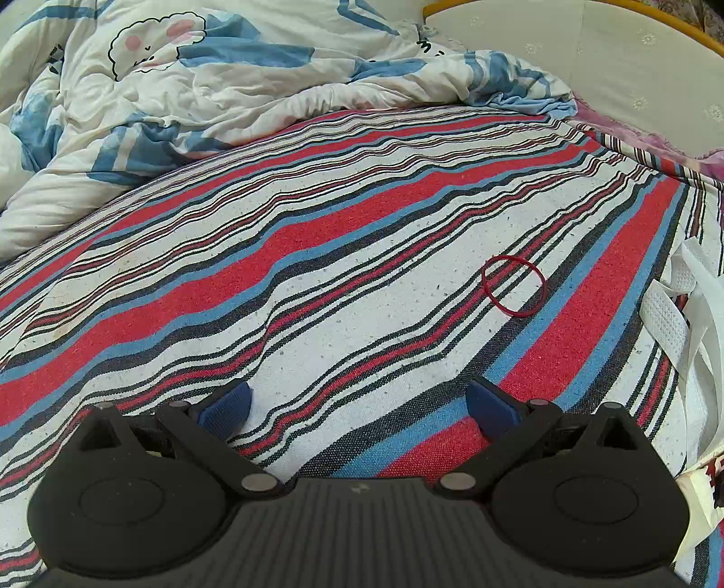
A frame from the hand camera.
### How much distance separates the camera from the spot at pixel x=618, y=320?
14.7 centimetres from the camera.

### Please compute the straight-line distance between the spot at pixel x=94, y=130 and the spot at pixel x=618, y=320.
Estimated: 54.9 centimetres.

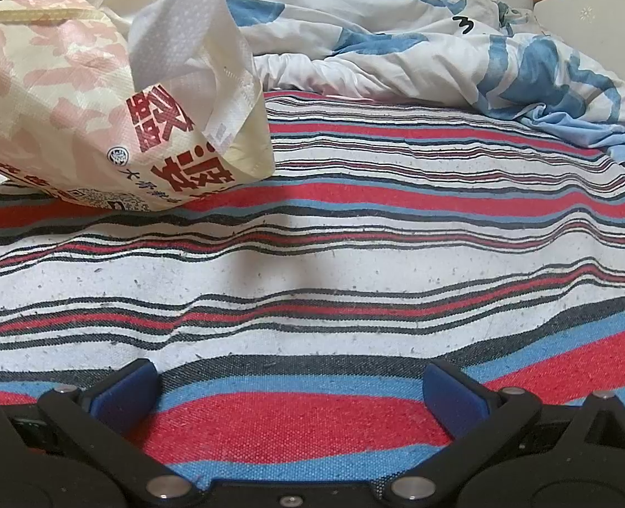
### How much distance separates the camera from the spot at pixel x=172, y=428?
10.8 centimetres from the camera.

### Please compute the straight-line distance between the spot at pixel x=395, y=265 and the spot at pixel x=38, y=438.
Estimated: 15.1 centimetres.

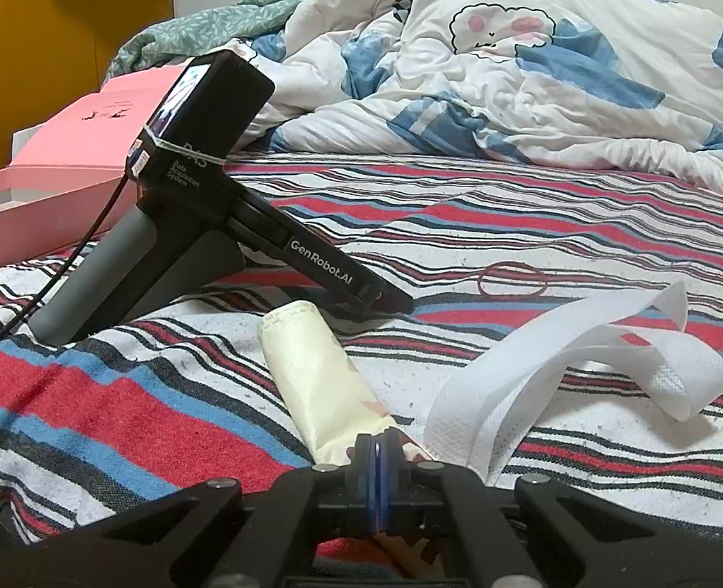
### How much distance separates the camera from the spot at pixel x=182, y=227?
22.7 centimetres from the camera.

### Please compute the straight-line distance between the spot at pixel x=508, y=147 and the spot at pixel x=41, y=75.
Estimated: 138.6 centimetres.

